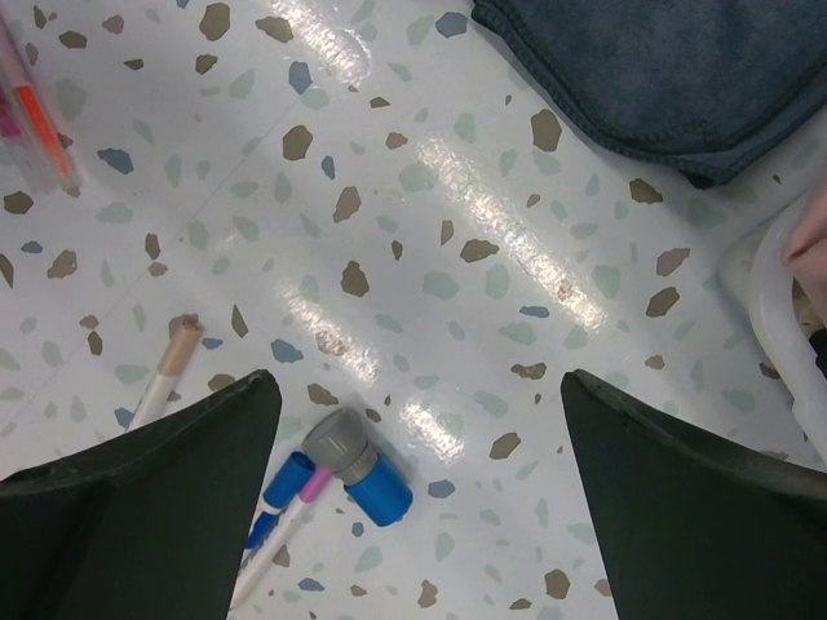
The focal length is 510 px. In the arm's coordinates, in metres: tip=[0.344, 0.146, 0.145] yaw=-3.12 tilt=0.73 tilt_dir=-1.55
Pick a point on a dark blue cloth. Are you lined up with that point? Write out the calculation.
Dark blue cloth: at (693, 87)
Spot straight below the gripper: (421, 314)
Error right in the image ≈ 0.135 m
Error up in the image ≈ 0.116 m
Image right, in the arm's axes = (cos(yaw), sin(yaw)) = (cos(-3.12), sin(-3.12)) = (-1.000, -0.022)
Image up, in the arm's axes = (-sin(yaw), cos(yaw)) = (0.022, -1.000)
Move = error right × image right + error up × image up = 0.135 × (-1.000, -0.022) + 0.116 × (0.022, -1.000) = (-0.132, -0.119) m
Goal = tip + move = (0.344, 0.146) + (-0.132, -0.119) = (0.212, 0.027) m
Distance to move = √((-0.132)² + (-0.119)²) = 0.178 m
Lined up (within 0.02 m)? 0.178 ≥ 0.02, so no
